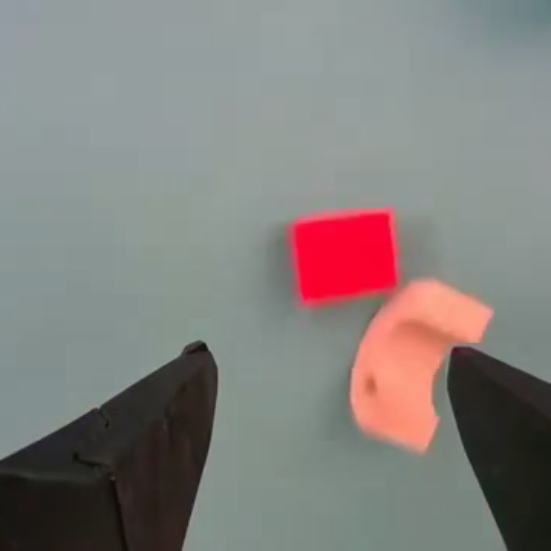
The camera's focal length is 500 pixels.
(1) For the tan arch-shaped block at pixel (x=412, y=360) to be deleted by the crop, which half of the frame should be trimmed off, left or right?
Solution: right
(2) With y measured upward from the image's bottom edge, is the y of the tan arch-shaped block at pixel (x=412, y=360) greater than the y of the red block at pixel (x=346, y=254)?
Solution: no
